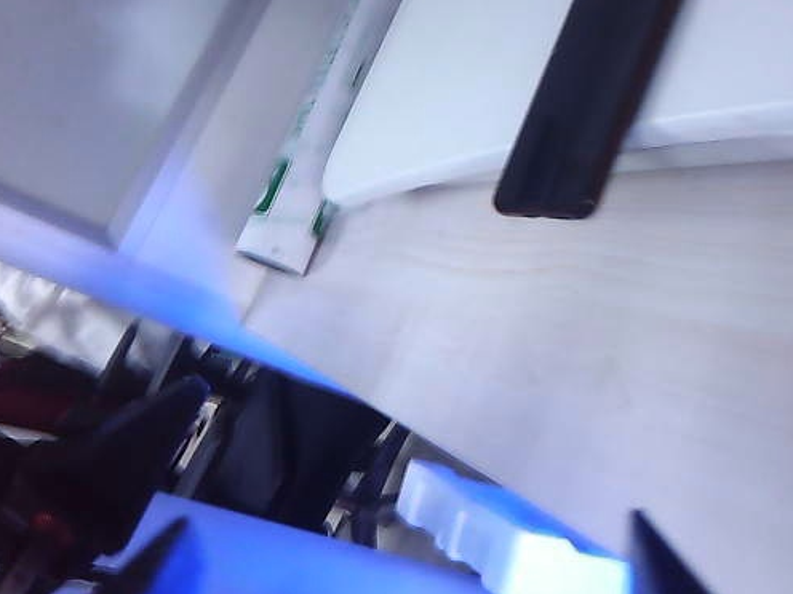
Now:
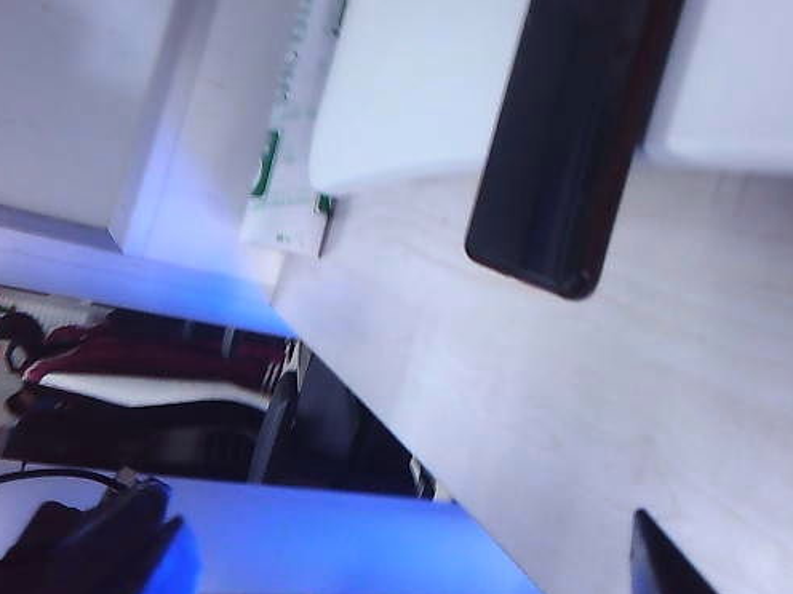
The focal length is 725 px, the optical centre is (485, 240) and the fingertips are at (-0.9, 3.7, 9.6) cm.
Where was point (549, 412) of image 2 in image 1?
[526, 358]
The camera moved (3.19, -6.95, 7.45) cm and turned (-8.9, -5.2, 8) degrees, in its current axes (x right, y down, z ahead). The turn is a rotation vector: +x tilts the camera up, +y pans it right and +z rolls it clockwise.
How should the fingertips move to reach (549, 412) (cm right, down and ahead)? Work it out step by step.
Match in image 1: (526, 358)
Lens distortion: small
Corrected for the turn = (526, 358) rotated by (8.9, 5.2, -8) degrees = (600, 234)
Shift in y = 234 − 412 = -178 px
Pixels from centre = 234 − 240 = -6 px
Depth = (focal length × move down − pixels from centre × move ahead) / shift = (725 × (-6.95) − (-6) × 7.45) / (-178) = (-5038.75 − (-44.7)) / (-178) = -4994.05 / (-178) = 28.1 cm
Right of the camera = (x − centre x) × depth / focal length = (549 − 485) × 28.1 / 725 = 2.5 cm
Down from the camera = (y − centre y) × depth / focal length = (412 − 240) × 28.1 / 725 = 6.7 cm
Offset = (right, down, depth) − fingertips = (2.5, 6.7, 28.1) − (-0.9, 3.7, 9.6) = (3.4, 3.0, 18.5) cm
Would the fingertips close on that exact spot? no
